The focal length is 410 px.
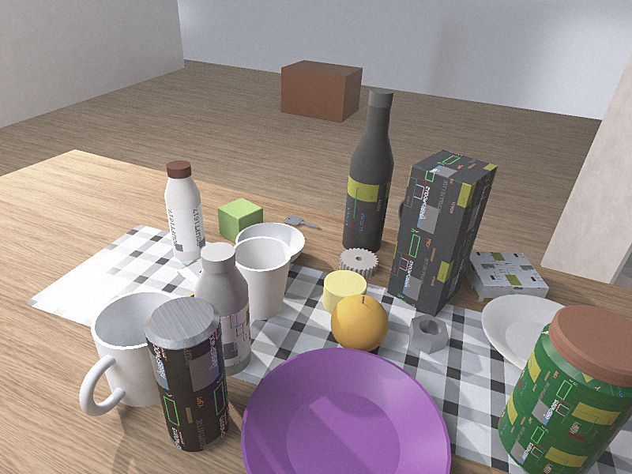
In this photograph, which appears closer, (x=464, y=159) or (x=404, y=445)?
(x=404, y=445)

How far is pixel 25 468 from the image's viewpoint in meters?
0.332

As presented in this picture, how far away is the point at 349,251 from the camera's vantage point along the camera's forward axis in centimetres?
58.9

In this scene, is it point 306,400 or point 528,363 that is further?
point 306,400

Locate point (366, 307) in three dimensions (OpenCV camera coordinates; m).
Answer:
(0.053, 0.074, 0.429)

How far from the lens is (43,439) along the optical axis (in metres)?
0.352

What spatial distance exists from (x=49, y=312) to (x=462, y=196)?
1.587 ft

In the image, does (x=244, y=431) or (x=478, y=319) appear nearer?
(x=244, y=431)

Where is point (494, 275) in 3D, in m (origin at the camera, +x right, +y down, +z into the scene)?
(0.235, 0.051, 0.540)

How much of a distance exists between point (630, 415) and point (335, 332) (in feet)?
0.822

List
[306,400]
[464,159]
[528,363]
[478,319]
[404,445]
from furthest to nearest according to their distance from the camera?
[478,319] > [464,159] > [306,400] > [404,445] > [528,363]

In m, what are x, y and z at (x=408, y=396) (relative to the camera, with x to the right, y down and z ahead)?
(0.088, 0.151, 0.389)

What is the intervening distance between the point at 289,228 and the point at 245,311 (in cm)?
23.7

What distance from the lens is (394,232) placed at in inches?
26.50

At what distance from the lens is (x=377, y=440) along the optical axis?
1.191 feet

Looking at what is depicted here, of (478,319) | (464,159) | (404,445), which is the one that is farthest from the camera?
(478,319)

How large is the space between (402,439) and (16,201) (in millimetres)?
714

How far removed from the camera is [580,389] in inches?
11.22

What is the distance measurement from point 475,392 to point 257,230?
0.358 m

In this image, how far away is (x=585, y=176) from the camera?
1.577m

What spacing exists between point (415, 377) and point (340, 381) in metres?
0.083

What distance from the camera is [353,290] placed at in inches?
19.26

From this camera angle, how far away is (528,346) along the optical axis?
0.468m
